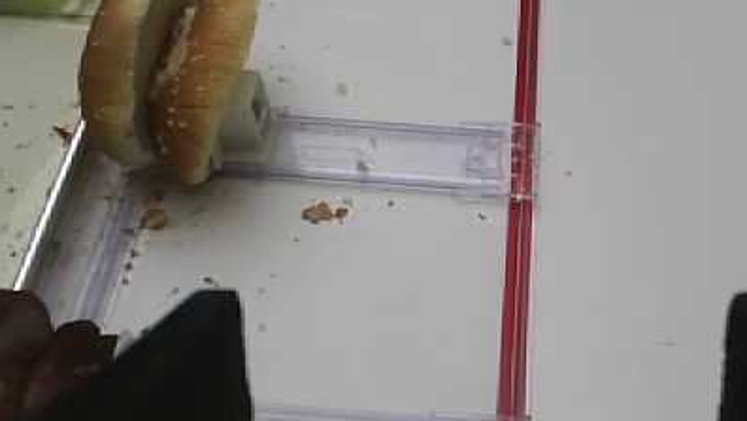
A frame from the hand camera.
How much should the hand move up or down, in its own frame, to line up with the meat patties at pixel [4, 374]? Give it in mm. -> down 106
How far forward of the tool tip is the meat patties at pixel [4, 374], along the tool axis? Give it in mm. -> 136
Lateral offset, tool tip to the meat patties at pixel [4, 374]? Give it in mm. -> left 146
